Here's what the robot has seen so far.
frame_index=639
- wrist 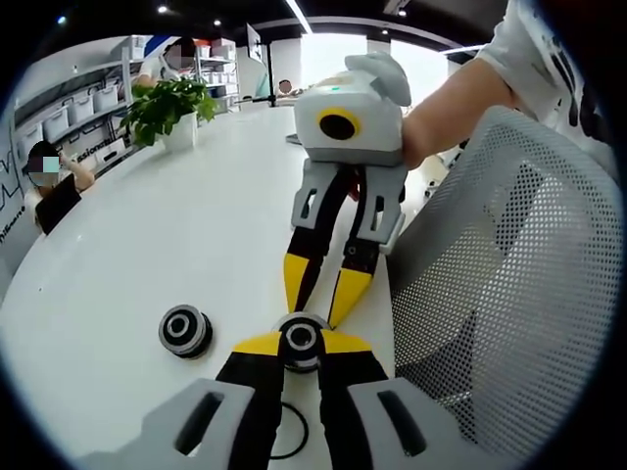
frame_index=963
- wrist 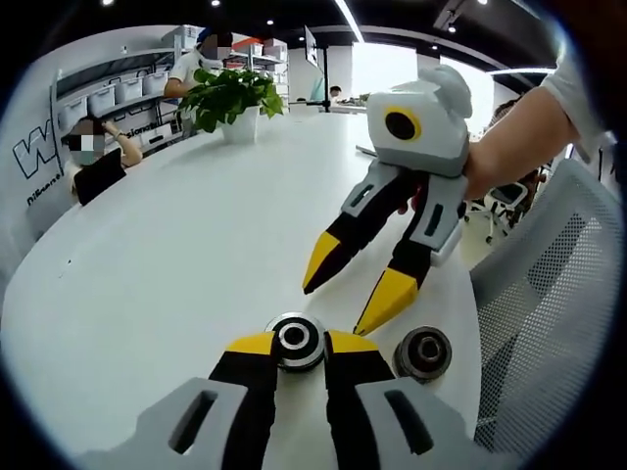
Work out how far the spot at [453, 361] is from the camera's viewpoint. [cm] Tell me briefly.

Approximately 11.3 cm.

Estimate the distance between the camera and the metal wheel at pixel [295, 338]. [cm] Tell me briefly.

Approximately 12.2 cm.

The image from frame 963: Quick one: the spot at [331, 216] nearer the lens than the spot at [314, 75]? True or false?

True

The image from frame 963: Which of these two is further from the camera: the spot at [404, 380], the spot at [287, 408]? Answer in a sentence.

That would be the spot at [287, 408].

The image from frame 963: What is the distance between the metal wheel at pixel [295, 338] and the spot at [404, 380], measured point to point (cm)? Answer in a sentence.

My estimate is 8.0 cm.

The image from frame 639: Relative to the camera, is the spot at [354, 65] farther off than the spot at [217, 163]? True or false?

False

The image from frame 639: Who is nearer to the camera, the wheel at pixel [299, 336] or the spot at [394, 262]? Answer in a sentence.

The wheel at pixel [299, 336] is closer.

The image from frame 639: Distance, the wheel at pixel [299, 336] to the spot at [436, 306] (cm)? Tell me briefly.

Best guess: 11.5 cm.

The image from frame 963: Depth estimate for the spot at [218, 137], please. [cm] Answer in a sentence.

The depth is 79.2 cm.

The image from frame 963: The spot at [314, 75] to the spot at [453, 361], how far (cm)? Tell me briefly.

Roughly 519.4 cm in a straight line.

